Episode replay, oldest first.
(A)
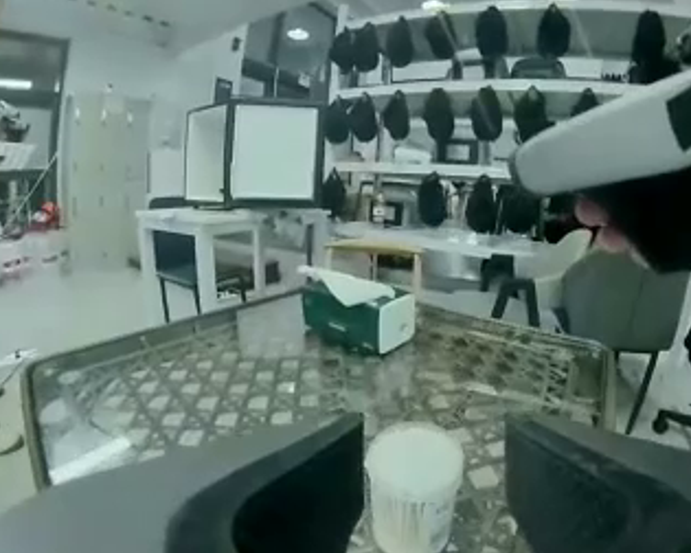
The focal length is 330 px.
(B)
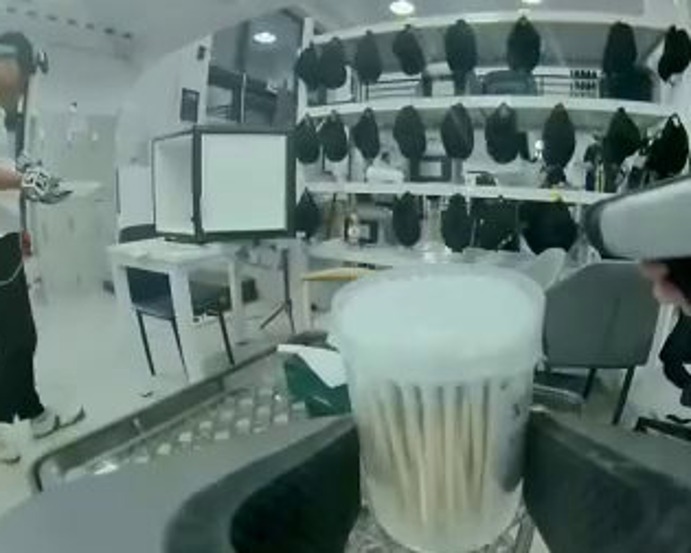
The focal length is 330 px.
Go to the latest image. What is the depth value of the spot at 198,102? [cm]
The spot at 198,102 has a depth from the camera of 446.0cm.
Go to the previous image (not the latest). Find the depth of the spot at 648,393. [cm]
The spot at 648,393 sits 111.9cm from the camera.
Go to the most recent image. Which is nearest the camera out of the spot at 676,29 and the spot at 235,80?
Of the spot at 676,29 and the spot at 235,80, the one in front from the camera's view is the spot at 676,29.
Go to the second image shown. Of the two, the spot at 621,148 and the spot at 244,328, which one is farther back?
Out of the spot at 621,148 and the spot at 244,328, the one further from the camera is the spot at 244,328.
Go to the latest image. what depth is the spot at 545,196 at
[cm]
The spot at 545,196 sits 125.1cm from the camera.
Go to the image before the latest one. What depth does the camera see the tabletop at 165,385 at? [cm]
The tabletop at 165,385 appears at a camera distance of 40.7cm.
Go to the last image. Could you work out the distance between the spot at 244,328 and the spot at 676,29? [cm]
The estimated distance from the spot at 676,29 to the spot at 244,328 is 292.4cm.
